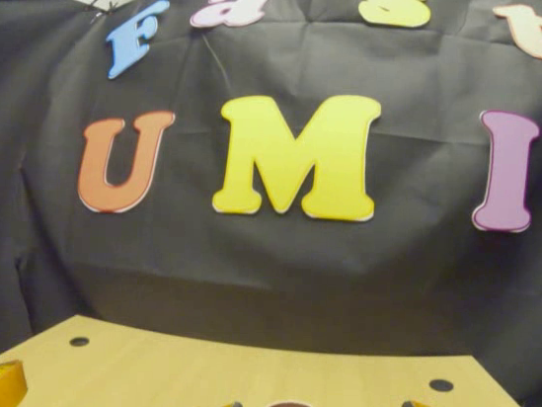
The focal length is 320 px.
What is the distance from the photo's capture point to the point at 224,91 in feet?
2.44

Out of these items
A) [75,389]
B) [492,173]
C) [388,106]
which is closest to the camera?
[75,389]

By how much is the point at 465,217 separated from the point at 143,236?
0.73 metres

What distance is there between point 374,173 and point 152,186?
0.52 meters

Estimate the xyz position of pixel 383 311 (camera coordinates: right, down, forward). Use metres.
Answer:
(0.242, 0.262, 0.614)

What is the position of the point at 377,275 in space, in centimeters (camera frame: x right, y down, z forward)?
(21.8, 16.4, 60.6)

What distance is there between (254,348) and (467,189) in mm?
626

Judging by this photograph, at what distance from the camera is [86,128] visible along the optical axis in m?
0.82

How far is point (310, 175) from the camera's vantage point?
0.66m

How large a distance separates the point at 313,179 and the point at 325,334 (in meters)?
0.39

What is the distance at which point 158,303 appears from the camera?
0.72 meters

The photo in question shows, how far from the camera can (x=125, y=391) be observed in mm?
435

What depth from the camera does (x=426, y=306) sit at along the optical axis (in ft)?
1.93

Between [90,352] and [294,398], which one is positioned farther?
[90,352]

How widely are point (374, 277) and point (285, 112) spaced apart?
45.6 centimetres

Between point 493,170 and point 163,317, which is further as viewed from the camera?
point 163,317

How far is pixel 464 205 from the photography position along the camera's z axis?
0.56m

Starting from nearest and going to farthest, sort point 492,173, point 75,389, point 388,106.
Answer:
point 75,389, point 492,173, point 388,106

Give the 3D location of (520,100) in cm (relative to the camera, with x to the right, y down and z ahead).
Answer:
(57.3, -33.7, 55.8)

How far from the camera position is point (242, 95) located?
72.9cm

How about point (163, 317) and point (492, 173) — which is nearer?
point (492, 173)

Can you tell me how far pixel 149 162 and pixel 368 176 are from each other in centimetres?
52.8

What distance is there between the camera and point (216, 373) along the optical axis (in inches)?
21.02
